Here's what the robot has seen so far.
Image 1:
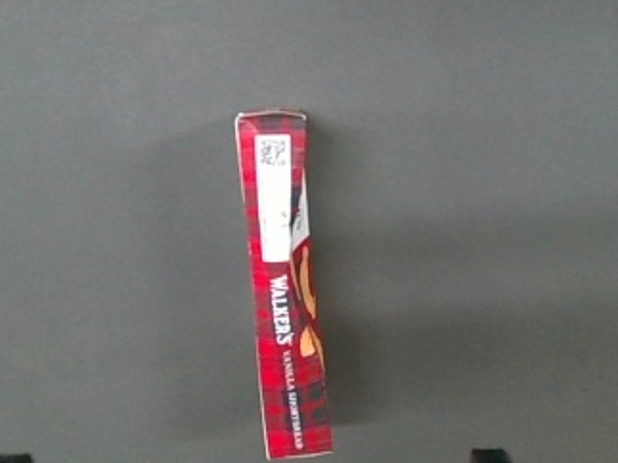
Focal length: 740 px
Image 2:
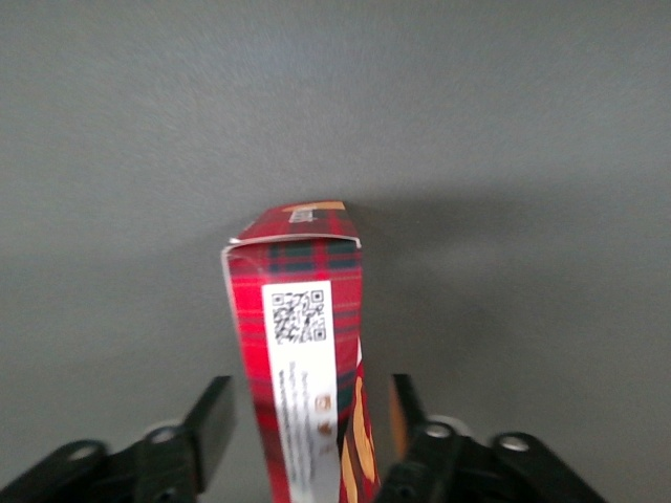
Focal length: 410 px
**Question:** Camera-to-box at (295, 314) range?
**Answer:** 11.5 cm

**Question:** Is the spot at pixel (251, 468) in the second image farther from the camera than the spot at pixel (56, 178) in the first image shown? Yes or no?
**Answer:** no

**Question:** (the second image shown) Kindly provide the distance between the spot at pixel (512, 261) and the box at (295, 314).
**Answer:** 15.5 cm

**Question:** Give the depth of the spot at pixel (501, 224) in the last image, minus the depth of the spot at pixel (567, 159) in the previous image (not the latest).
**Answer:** -31.4 cm

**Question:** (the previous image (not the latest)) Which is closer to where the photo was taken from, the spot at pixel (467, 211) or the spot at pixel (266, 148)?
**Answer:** the spot at pixel (266, 148)

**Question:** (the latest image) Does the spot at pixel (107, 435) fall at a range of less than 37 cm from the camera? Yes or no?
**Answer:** yes

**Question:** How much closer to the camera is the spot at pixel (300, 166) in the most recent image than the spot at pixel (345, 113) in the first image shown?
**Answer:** 31.3 cm

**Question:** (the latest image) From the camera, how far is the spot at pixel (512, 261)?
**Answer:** 22.5 cm

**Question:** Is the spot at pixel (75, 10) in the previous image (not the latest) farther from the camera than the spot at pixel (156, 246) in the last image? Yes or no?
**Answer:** yes

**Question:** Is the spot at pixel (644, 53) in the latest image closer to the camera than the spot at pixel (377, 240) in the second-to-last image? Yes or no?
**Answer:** yes

